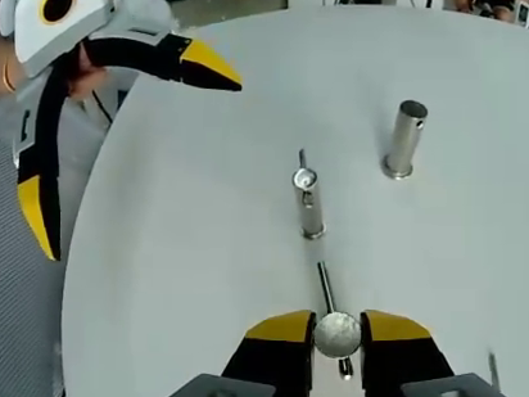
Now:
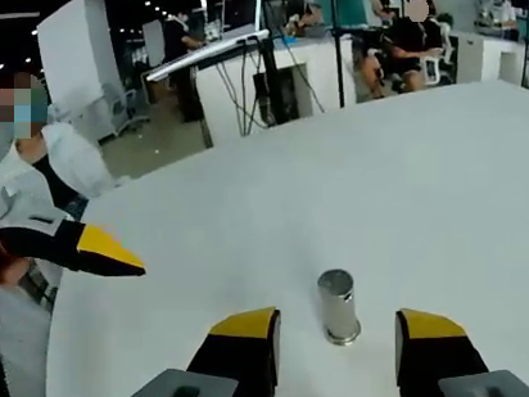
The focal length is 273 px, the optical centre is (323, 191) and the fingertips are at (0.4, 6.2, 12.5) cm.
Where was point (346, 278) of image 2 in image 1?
[421, 109]
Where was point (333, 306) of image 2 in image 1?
[402, 132]
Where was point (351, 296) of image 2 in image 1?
[422, 124]
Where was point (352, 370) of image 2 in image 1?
[396, 203]
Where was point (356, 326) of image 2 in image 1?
[408, 168]
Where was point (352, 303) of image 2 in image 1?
[418, 136]
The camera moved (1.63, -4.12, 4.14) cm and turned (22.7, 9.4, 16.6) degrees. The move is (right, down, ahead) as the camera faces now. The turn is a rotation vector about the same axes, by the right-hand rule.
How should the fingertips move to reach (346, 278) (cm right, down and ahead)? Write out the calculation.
Match in image 1: (421, 109)
Lens distortion: too large to triangulate
Depth ≈ 13.9 cm
Right of the camera ≈ 1.2 cm
Down from the camera ≈ 4.6 cm
From the fingertips = (right, down, depth) - fingertips = (1.2, 4.6, 13.9) - (0.4, 6.2, 12.5) = (0.8, -1.6, 1.4) cm
If I closed now, would that point be between the fingertips? maybe
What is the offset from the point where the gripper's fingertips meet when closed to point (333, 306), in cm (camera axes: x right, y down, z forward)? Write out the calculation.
Match in image 1: (402, 132)
Lens distortion: too large to triangulate
Depth ≈ 13.9 cm
Right of the camera ≈ 0.5 cm
Down from the camera ≈ 6.2 cm
From the fingertips = (right, down, depth) - fingertips = (0.5, 6.2, 13.9) - (0.4, 6.2, 12.5) = (0.1, 0.0, 1.4) cm
If I closed now, would that point be between the fingertips? maybe
